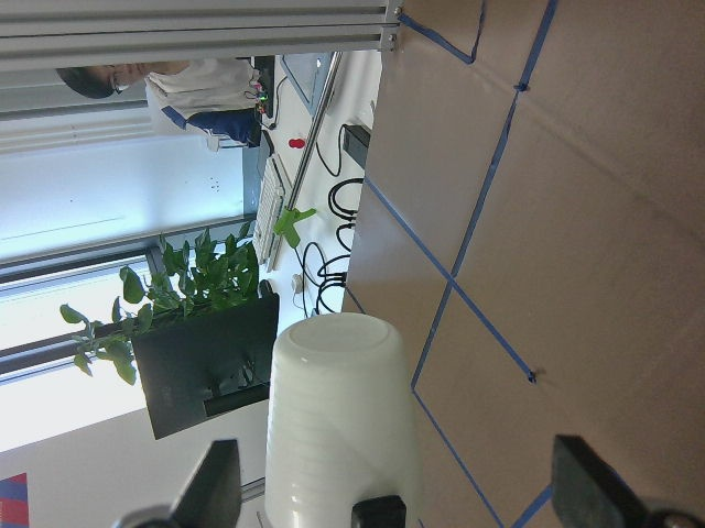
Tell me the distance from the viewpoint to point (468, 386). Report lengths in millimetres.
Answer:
662 mm.
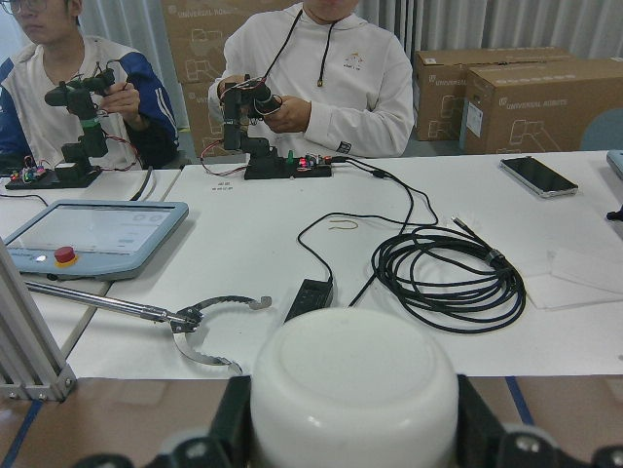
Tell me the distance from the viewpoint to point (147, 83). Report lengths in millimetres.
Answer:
1326 mm.
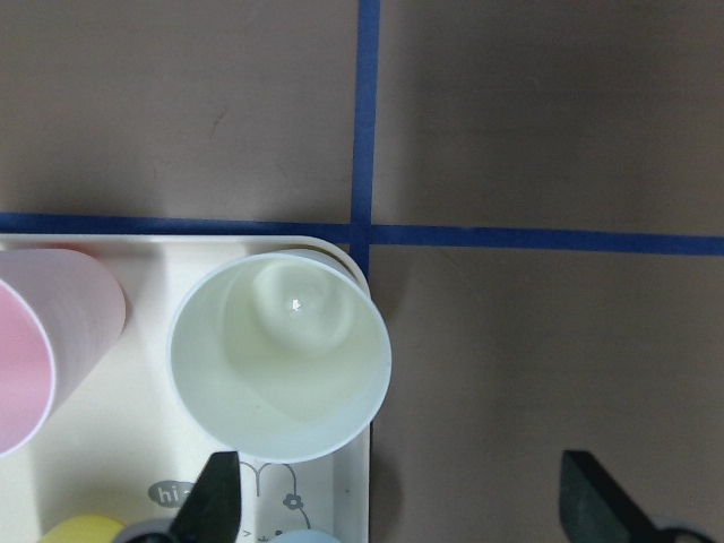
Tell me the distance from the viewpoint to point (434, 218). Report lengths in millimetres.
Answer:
257 mm.
